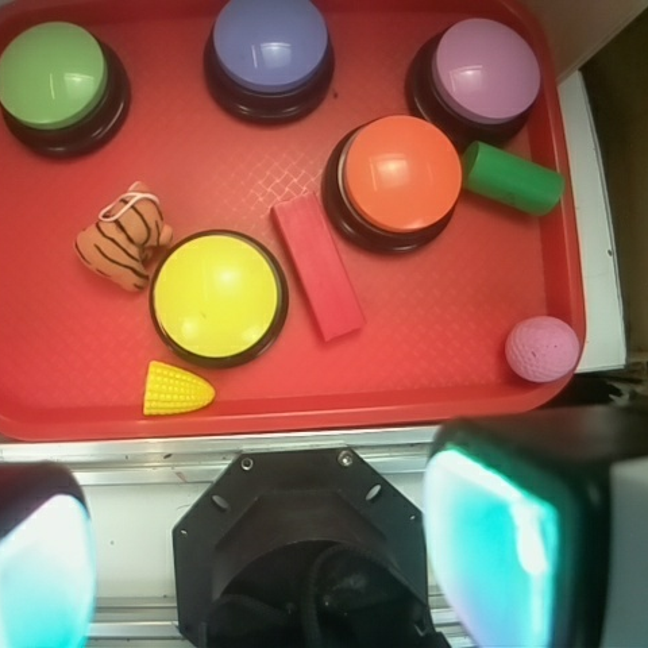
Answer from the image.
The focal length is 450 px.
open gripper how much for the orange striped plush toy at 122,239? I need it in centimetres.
~5.2 centimetres
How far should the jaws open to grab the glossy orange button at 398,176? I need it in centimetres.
~7.5 centimetres
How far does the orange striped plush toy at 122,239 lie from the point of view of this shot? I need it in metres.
~0.258 metres
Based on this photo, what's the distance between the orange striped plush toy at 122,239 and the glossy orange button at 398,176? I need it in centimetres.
~16.6 centimetres
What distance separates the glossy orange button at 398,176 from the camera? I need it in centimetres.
~25.9 centimetres
